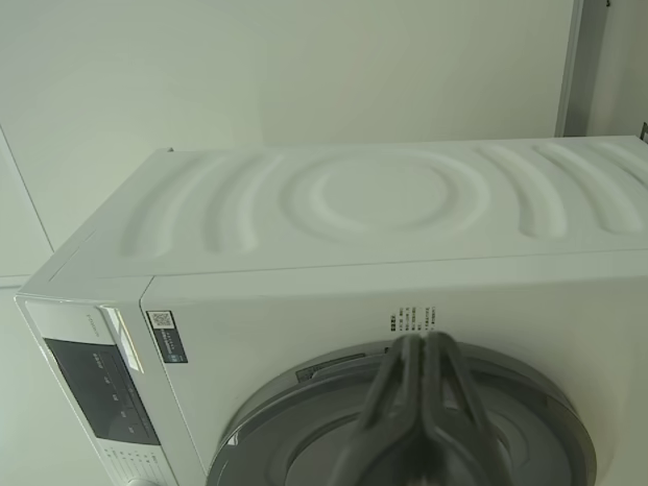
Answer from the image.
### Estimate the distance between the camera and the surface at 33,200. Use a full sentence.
Looking through the camera, the surface at 33,200 is about 115.3 cm away.

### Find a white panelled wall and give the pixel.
233,33

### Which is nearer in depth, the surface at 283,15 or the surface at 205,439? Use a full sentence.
Comparing the surface at 283,15 and the surface at 205,439, the smaller distance from the camera belongs to the surface at 205,439.

